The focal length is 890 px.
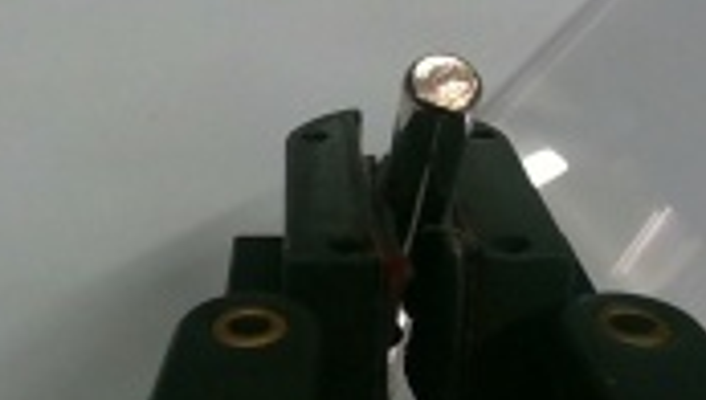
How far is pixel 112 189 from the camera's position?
14.6cm

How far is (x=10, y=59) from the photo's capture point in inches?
6.24

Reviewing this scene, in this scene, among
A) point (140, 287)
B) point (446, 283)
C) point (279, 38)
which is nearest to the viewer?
point (446, 283)

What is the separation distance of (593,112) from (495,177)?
75 millimetres

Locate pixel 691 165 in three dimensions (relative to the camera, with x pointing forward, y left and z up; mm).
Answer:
(157, -59, 6)

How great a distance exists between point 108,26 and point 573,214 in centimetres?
9.1

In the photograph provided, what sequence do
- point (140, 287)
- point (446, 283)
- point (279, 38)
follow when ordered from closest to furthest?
point (446, 283), point (140, 287), point (279, 38)

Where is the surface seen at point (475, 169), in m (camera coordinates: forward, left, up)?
(0.096, -0.013, 0.003)

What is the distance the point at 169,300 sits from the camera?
13.6 cm

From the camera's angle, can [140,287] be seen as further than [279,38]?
No

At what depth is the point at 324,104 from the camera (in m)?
0.16

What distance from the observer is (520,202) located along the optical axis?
8.9cm

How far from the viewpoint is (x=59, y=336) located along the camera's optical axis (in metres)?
0.13

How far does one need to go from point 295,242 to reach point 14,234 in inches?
2.99

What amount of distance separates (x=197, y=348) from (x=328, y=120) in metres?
0.04

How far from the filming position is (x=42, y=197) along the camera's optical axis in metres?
0.14

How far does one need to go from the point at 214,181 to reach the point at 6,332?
0.04 metres

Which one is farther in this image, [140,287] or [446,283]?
[140,287]

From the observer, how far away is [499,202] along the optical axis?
0.09m

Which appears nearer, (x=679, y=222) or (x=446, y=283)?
(x=446, y=283)

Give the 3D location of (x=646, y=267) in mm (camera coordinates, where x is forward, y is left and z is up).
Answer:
(146, -47, -11)

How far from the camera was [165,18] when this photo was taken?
0.546 ft

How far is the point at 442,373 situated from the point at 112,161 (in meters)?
0.08
